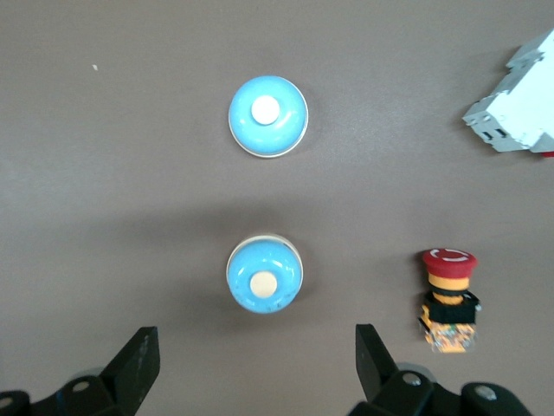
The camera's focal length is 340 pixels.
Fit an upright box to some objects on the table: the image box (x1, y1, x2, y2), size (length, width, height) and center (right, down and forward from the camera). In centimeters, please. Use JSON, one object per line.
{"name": "blue round lid", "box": [229, 75, 308, 158], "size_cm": [5.6, 5.6, 4.0], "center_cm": [-0.6, -6.8, 25.6]}
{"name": "red emergency stop button", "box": [423, 249, 478, 279], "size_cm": [3.4, 1.7, 3.2], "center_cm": [13.5, 4.3, 26.6]}
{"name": "blue round lid", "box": [227, 236, 303, 314], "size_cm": [5.7, 5.6, 3.8], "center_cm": [-0.9, 5.1, 26.9]}

